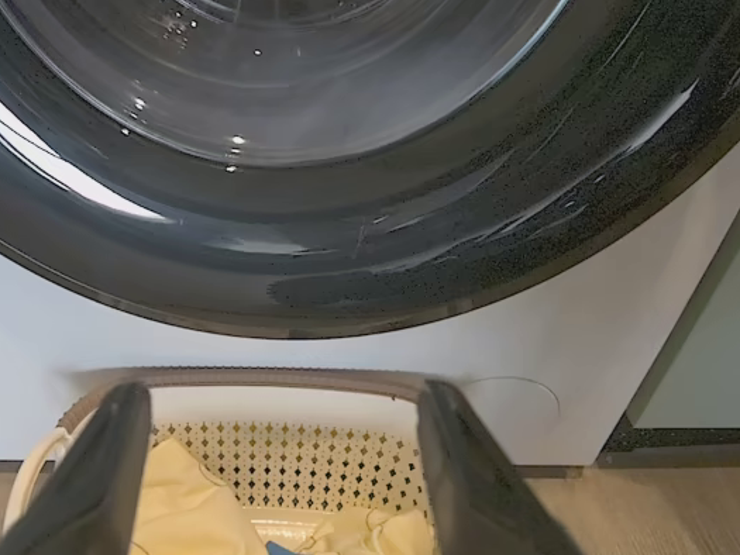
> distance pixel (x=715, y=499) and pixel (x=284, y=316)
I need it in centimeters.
47.8
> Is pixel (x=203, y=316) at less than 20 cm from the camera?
No.
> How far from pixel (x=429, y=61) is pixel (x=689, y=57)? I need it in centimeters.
12.4
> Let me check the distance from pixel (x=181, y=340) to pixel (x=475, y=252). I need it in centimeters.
22.2
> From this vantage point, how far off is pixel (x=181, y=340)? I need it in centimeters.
48.8
